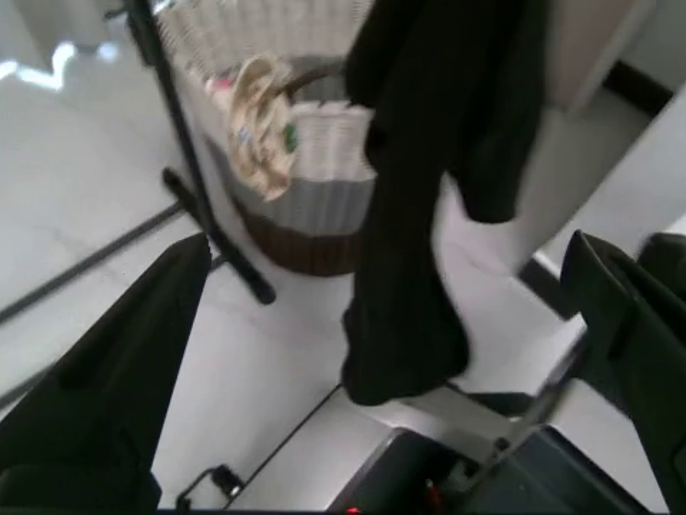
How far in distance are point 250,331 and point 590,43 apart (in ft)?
3.670

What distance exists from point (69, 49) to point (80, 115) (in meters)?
0.236

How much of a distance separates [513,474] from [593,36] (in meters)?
1.220

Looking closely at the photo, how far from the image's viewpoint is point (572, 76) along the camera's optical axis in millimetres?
1260

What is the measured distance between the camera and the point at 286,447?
0.591 metres

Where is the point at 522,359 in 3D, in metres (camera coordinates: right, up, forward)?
(0.371, -0.211, 0.942)

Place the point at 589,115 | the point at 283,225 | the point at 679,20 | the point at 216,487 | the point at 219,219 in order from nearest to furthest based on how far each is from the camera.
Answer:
the point at 216,487 → the point at 283,225 → the point at 219,219 → the point at 679,20 → the point at 589,115

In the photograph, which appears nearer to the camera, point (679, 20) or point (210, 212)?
point (210, 212)

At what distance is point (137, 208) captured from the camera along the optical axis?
41.36 inches

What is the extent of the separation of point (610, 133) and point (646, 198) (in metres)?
0.707

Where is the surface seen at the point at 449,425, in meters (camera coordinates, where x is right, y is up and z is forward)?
(0.142, -0.223, 0.607)

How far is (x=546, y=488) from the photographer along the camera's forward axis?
34.3 centimetres

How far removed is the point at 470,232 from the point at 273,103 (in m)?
0.660

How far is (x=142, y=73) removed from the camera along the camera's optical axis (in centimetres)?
126.7

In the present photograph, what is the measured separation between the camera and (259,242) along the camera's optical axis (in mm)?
967

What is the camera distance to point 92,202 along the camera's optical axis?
1046 mm

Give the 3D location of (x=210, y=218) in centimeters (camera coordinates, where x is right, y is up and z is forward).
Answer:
(-26.6, 7.9, 94.4)

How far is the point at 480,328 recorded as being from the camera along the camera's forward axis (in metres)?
0.967

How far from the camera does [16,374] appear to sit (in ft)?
2.759

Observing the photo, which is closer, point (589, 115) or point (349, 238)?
point (349, 238)

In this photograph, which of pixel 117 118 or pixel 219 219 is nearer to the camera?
pixel 219 219

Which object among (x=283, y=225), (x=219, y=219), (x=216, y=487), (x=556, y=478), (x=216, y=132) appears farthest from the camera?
(x=219, y=219)

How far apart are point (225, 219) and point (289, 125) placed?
46.1 cm
